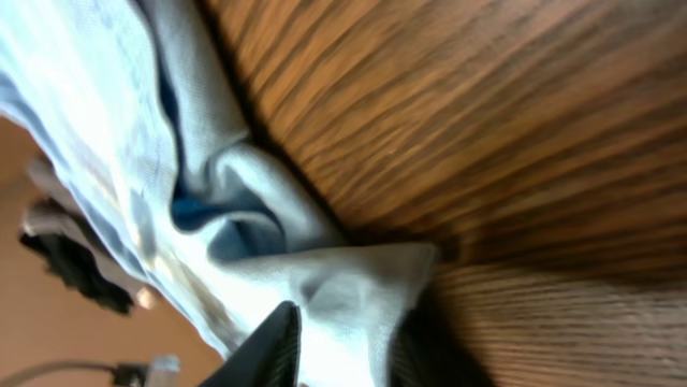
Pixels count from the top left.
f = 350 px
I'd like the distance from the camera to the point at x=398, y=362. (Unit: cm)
Estimated at 8.1 centimeters.

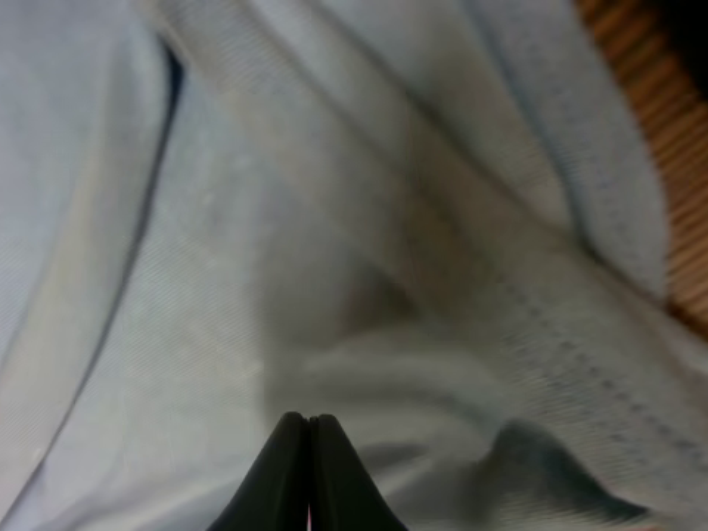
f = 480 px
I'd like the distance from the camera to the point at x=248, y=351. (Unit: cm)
Estimated at 12.0 centimeters.

